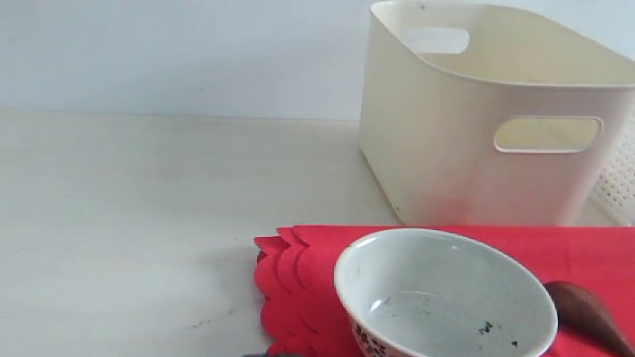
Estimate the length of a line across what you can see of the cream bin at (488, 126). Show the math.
Actual span ≈ 22.5 cm
Edges: (361, 109), (623, 123)
Span in pixels = √((623 - 361)² + (123 - 109)²) = 262 px
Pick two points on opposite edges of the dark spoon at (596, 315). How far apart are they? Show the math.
Actual span ≈ 2.9 cm
Edges: (582, 339), (604, 303)
Span in pixels = √((604 - 582)² + (339 - 303)²) = 42 px
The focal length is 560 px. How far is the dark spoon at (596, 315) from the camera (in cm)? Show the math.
Depth = focal length · actual span / span in pixels = 560 · 2.9 / 42 = 38.7 cm
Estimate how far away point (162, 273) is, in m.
0.422
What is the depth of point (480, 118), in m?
0.386
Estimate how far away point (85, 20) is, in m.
0.605
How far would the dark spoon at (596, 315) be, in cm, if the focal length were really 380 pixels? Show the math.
Depth = focal length · actual span / span in pixels = 380 · 2.9 / 42 = 26.2 cm
